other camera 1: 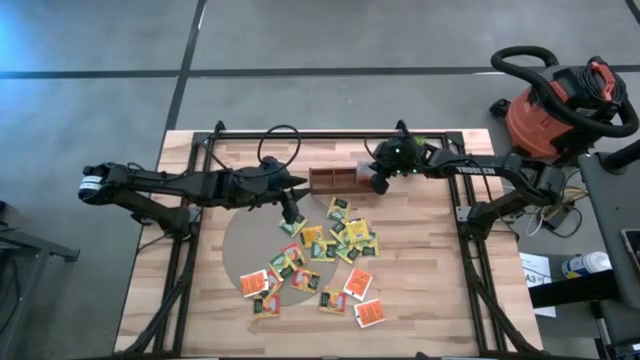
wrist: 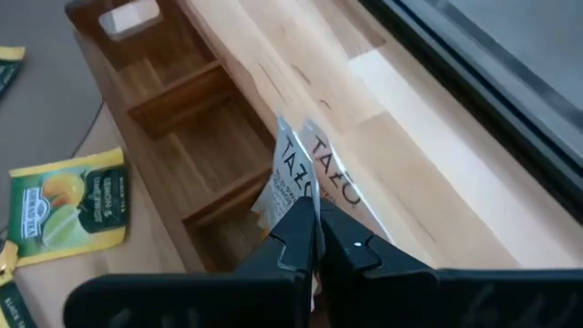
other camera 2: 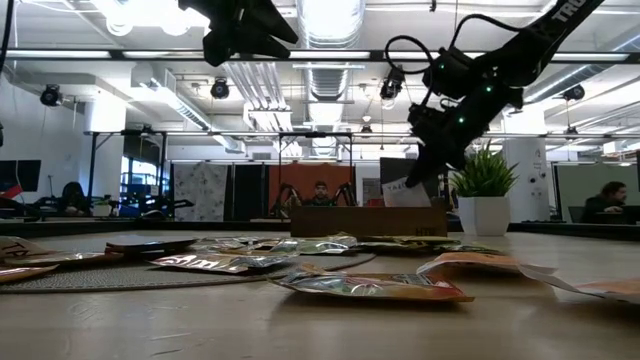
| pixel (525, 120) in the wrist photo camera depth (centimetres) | 20.5 |
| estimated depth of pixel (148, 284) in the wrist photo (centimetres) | 3.4 |
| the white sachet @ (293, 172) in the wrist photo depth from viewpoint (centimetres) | 11.9 |
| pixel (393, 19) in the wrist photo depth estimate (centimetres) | 25.2 |
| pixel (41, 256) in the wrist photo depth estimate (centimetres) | 18.1 |
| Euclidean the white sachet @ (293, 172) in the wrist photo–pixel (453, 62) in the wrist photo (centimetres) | 18.2 |
